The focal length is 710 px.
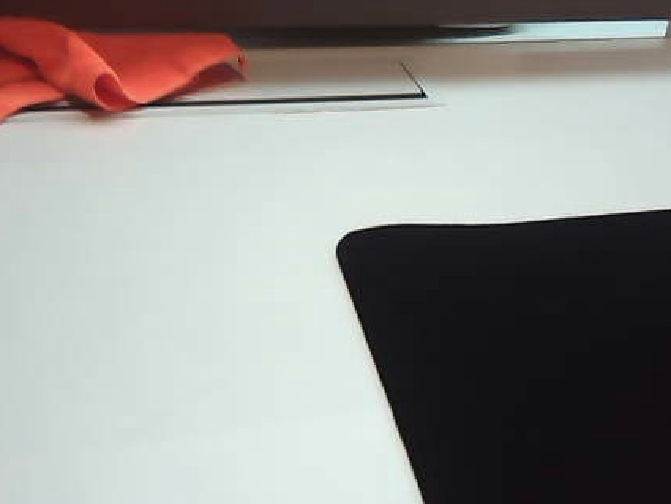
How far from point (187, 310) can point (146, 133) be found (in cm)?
22.2

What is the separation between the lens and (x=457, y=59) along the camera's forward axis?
2.297ft

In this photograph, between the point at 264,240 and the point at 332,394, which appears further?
the point at 264,240

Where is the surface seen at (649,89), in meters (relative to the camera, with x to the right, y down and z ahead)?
(0.280, -0.145, 0.639)

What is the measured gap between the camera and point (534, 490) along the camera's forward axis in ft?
0.849

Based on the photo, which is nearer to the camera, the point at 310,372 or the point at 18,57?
the point at 310,372

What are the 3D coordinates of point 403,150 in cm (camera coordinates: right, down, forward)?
(4.9, -7.3, 52.1)

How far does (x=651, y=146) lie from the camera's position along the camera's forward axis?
1.758ft

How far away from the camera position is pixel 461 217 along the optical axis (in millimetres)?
440

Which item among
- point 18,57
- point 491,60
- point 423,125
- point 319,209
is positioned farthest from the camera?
point 491,60

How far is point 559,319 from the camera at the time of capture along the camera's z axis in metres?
0.349

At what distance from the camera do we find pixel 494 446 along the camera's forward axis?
0.278 metres

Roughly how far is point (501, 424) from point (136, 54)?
466mm

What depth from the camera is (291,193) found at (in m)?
0.461

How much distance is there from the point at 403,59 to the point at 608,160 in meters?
0.254

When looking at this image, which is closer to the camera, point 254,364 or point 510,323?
point 254,364

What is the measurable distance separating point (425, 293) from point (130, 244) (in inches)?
6.58

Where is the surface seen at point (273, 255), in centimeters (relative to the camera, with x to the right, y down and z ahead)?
(-3.4, 0.2, 40.0)

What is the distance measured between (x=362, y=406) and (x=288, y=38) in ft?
1.714

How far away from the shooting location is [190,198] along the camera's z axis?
0.454 m

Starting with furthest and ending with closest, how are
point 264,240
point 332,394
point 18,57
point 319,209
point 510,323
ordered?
point 18,57
point 319,209
point 264,240
point 510,323
point 332,394

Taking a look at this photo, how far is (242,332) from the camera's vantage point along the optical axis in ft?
1.122

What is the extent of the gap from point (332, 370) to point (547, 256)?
0.502 ft
